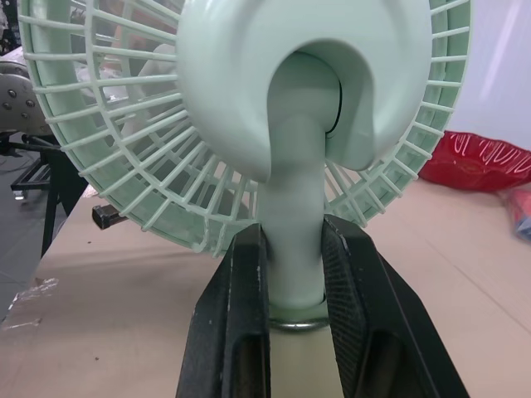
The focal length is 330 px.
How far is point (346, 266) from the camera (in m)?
0.069
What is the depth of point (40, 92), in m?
0.090
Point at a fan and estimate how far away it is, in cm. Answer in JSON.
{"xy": [220, 116], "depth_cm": 6.0}
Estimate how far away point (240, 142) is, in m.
0.062
